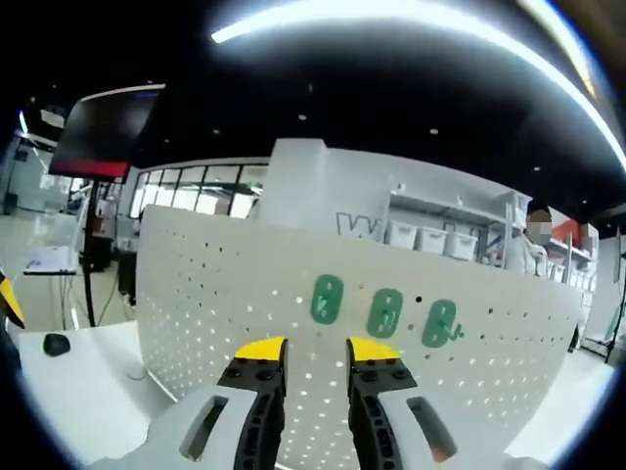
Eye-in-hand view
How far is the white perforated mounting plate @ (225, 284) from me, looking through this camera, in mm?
213 millimetres

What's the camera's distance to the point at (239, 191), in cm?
371.7 centimetres

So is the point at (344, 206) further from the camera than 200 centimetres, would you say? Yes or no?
yes

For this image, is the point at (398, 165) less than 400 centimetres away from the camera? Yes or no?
yes

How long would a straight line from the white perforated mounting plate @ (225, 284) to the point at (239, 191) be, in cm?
390.9 centimetres

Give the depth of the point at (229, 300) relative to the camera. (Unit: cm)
21.0 centimetres

